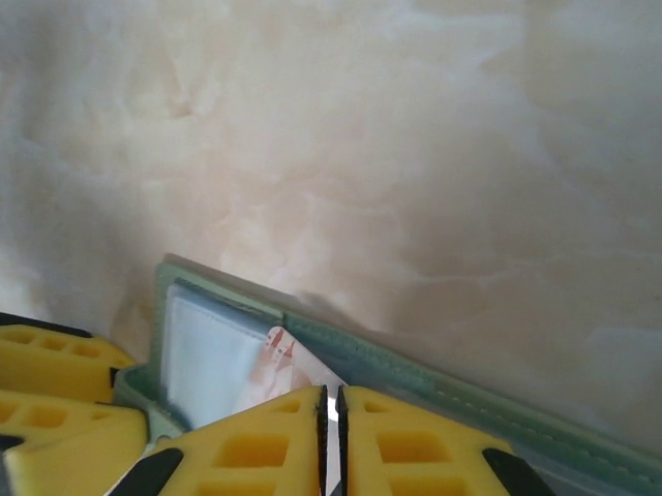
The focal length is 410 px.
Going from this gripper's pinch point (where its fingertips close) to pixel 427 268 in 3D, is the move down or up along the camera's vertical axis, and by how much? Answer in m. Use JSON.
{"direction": "up", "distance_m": 0.032}

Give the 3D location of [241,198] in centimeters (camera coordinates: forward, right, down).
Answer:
(12.0, -2.6, -1.6)

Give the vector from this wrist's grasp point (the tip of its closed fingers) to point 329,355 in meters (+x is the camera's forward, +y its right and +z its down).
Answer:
(0.013, -0.001, -0.008)

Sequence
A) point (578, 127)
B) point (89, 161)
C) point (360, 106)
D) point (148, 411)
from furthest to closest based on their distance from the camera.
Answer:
point (89, 161)
point (148, 411)
point (360, 106)
point (578, 127)

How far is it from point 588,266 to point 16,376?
0.179 m

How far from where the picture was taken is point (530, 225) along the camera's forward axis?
0.080m

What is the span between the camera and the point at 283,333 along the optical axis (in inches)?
4.25

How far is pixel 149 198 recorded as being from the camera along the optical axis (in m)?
0.144

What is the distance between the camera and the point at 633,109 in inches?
2.70

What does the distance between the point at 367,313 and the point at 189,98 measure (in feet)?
0.282

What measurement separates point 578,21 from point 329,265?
0.235ft

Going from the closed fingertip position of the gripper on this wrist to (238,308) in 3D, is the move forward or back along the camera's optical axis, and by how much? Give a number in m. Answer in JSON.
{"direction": "forward", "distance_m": 0.029}

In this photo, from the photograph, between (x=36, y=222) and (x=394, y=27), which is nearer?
(x=394, y=27)

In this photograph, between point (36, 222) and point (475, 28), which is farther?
point (36, 222)

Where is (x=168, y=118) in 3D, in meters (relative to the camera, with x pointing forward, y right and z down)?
(0.133, -0.053, -0.044)

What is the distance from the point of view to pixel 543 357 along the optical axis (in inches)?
3.21

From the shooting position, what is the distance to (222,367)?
0.120 m

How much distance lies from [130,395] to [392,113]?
12.5cm

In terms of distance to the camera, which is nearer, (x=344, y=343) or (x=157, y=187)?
(x=344, y=343)

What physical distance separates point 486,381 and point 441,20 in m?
0.077

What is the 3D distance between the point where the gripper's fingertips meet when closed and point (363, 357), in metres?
0.015

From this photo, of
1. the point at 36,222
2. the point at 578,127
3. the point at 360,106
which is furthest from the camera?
the point at 36,222

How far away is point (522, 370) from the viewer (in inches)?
3.31

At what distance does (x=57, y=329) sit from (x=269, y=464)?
138 millimetres

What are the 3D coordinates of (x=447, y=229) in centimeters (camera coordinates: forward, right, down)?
(8.8, 2.5, -0.5)

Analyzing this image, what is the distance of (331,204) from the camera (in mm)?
103

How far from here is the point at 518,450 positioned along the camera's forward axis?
0.282ft
